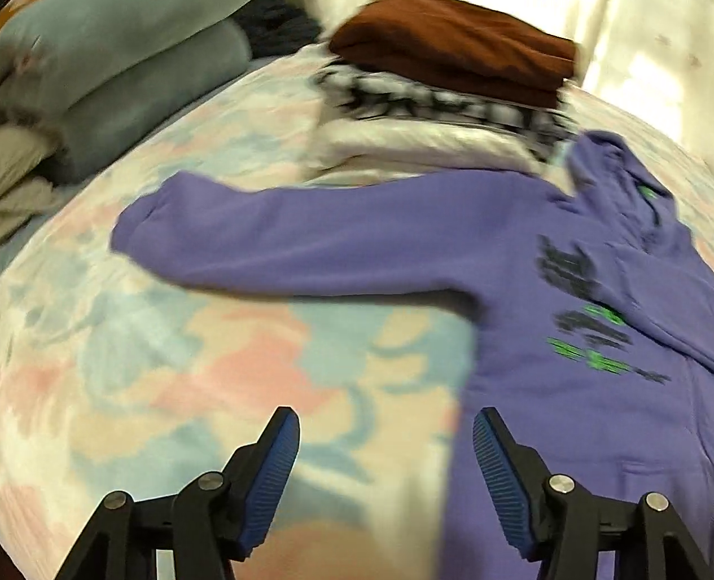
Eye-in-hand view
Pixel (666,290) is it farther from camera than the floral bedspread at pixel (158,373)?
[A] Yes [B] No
[A]
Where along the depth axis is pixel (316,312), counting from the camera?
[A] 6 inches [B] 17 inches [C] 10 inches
[C]
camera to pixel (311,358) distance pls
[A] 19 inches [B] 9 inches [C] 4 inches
[B]
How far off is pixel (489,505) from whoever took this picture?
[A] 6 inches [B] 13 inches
[A]
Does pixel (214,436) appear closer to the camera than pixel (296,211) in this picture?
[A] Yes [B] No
[A]
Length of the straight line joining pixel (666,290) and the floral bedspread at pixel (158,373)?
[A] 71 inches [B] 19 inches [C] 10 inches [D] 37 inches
[B]
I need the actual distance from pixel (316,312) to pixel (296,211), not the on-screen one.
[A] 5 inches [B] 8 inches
[A]
